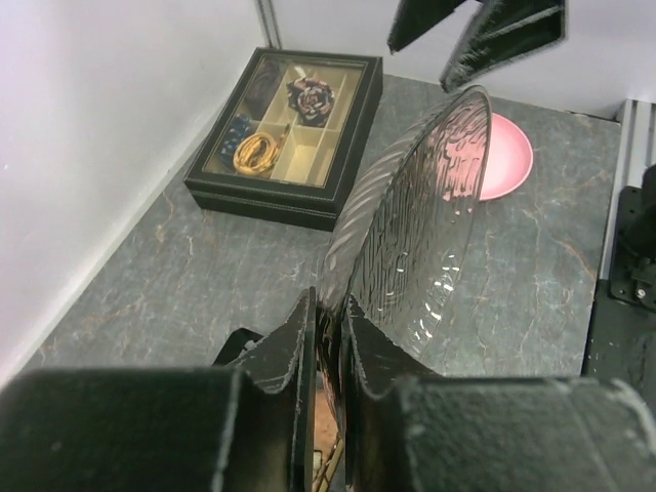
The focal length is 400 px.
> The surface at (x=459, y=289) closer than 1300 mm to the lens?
yes
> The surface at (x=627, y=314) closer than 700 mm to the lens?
yes
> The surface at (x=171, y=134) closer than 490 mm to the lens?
no
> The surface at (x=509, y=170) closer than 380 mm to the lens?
no
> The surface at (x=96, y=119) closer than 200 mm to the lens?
no
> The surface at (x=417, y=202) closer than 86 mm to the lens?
no
